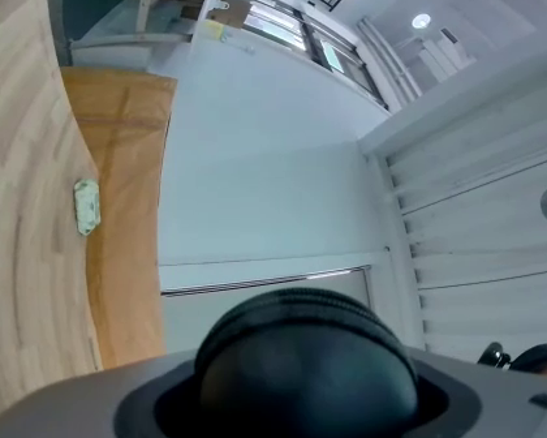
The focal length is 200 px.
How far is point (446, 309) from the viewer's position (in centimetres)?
116.8

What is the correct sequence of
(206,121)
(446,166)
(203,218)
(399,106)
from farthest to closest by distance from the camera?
(399,106) → (446,166) → (206,121) → (203,218)

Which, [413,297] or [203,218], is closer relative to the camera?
[203,218]

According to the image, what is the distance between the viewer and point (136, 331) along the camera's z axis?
59.5 centimetres

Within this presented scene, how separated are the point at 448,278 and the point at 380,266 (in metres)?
0.61

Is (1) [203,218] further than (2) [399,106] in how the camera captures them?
No

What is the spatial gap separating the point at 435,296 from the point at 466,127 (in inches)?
59.19

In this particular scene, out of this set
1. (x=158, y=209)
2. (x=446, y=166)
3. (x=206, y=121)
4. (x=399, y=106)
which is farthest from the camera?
(x=399, y=106)

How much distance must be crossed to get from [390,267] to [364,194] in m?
0.69

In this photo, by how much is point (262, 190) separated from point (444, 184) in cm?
151.1

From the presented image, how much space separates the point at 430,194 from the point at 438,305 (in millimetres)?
1004

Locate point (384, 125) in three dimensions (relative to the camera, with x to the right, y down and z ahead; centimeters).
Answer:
(100.1, -91.1, 160.7)

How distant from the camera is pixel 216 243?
908mm

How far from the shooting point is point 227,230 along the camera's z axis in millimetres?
955

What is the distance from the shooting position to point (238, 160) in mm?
1131

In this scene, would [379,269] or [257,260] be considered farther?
[379,269]

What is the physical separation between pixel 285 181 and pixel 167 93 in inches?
33.40

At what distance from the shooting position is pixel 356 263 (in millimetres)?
1290

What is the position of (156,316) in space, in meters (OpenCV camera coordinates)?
(-0.462, 0.354, 0.655)

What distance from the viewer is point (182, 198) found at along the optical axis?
0.91 meters

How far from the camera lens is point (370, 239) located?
1.46 metres

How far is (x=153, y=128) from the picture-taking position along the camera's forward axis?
873 mm

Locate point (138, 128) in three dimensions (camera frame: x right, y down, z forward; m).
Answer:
(-0.638, -0.440, 0.834)
